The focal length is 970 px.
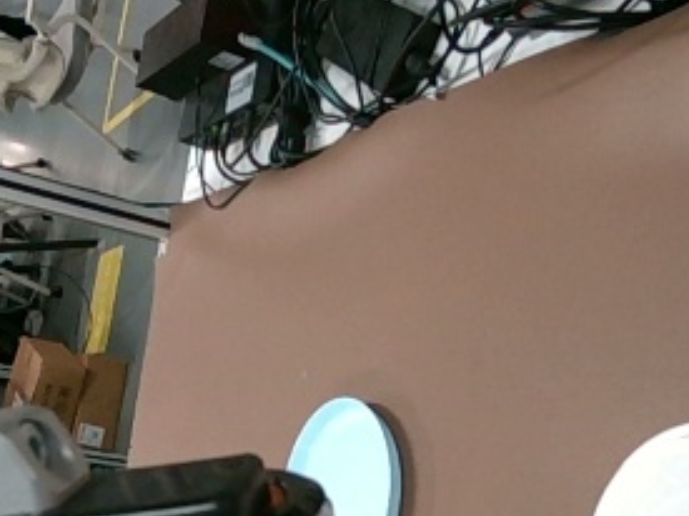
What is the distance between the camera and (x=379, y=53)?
1006mm

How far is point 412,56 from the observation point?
960 mm

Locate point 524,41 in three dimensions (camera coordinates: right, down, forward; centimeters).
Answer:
(15.3, -18.2, 85.2)

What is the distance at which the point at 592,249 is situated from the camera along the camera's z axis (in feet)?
2.322

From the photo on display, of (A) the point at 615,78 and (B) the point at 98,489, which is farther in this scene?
(A) the point at 615,78

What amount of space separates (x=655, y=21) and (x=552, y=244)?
0.174 meters

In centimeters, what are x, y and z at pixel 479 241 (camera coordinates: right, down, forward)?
(11.3, -1.2, 82.2)

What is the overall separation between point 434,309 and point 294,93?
0.395m

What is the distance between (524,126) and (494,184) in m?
0.053

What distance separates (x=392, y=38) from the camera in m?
0.994

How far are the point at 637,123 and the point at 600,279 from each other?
11.3cm

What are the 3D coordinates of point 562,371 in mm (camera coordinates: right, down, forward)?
(158, 83, 700)

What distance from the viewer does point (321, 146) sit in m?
1.108

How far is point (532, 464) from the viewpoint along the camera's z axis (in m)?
0.702

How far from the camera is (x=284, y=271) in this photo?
1115 millimetres

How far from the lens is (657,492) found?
41.2 cm

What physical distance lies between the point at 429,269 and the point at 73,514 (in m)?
0.755

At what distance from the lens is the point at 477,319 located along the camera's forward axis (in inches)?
31.48

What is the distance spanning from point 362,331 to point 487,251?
0.601ft
